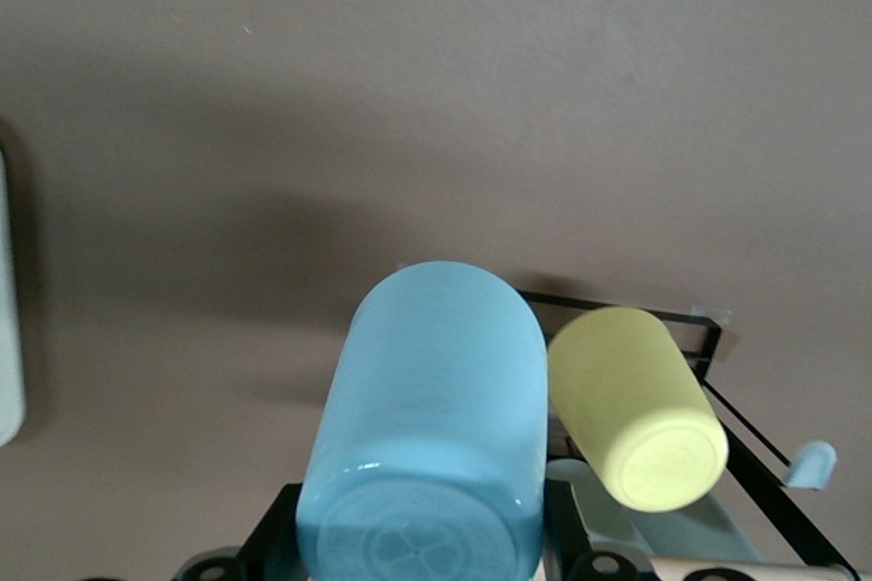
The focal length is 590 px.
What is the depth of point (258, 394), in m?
0.395
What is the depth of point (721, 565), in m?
0.267
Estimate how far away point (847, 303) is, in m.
0.438
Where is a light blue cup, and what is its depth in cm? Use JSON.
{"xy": [418, 515], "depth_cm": 12.2}
